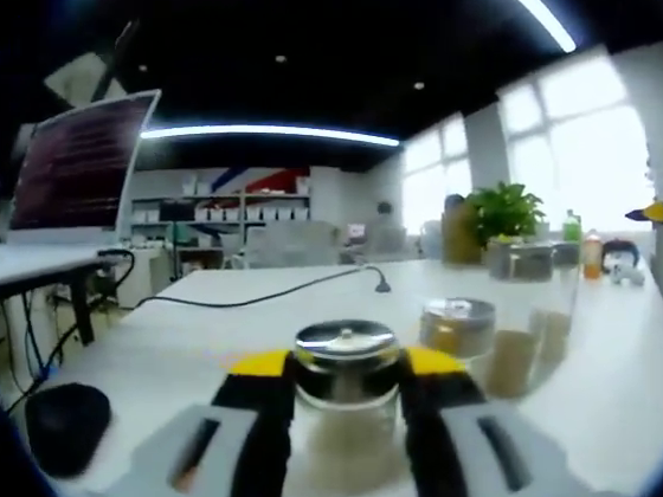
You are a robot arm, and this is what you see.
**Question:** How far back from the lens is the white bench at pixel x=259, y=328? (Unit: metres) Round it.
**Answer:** Approximately 0.34 m

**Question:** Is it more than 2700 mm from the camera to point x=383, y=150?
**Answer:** Yep

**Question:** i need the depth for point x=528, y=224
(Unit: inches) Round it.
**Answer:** Approximately 30 in

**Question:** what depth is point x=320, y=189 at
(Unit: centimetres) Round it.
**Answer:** Approximately 541 cm

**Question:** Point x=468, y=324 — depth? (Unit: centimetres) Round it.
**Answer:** Approximately 11 cm

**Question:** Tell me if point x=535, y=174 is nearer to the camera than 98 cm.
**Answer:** Nope

